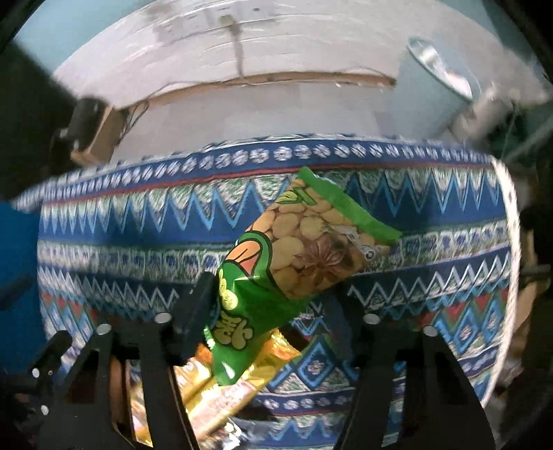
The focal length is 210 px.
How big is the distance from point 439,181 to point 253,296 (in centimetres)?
16.1

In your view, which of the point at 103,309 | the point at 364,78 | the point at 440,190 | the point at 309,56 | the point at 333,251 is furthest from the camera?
the point at 364,78

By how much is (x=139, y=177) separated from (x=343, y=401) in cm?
26.0

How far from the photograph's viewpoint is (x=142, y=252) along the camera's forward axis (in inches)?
6.43

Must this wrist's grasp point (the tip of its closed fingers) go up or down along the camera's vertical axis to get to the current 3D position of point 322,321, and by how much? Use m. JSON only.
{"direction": "down", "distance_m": 0.035}

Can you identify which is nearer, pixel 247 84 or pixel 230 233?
pixel 230 233

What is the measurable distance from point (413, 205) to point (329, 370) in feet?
0.469

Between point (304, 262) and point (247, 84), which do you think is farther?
point (247, 84)

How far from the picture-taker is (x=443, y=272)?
0.406 ft

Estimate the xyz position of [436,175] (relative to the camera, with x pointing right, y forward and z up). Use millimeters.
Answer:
(132, 126, 39)

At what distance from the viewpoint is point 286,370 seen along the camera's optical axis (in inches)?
5.42

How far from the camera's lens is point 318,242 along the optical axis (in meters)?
0.087

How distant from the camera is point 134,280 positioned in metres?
0.162

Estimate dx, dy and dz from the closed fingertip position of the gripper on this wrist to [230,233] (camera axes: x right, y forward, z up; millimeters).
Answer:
(-29, 24, 30)

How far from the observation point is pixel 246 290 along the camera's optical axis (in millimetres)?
87

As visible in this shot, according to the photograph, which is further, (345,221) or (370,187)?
(370,187)

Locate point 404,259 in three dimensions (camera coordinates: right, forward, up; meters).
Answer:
(0.103, 0.135, -0.026)

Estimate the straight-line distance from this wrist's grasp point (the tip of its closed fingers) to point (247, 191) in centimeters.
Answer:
6.5

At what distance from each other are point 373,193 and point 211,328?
13.4cm

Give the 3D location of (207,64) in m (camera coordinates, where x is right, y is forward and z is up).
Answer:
(-0.196, 0.525, 0.517)

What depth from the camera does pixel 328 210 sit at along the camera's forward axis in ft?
0.313

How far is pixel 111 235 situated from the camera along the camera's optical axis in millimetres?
167

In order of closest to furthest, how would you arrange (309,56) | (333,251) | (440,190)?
(333,251) < (440,190) < (309,56)

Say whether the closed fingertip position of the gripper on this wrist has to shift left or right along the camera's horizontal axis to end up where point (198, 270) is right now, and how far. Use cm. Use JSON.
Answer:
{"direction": "left", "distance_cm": 5.5}

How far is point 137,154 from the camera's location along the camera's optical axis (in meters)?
0.636

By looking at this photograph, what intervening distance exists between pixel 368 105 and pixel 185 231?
680mm

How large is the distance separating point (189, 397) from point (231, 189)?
165 millimetres
